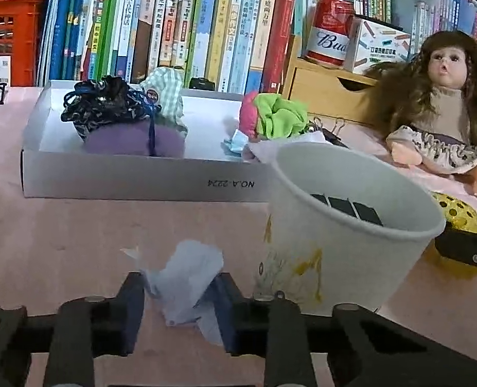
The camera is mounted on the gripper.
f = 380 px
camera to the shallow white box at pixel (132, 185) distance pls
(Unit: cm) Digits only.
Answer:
25.5
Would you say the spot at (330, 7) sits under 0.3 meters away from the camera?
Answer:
No.
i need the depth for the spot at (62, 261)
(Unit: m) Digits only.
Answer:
0.191
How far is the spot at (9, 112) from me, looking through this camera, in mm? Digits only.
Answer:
355
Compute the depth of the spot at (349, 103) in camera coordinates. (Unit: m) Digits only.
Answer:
0.620
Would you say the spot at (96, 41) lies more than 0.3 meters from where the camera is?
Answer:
Yes.
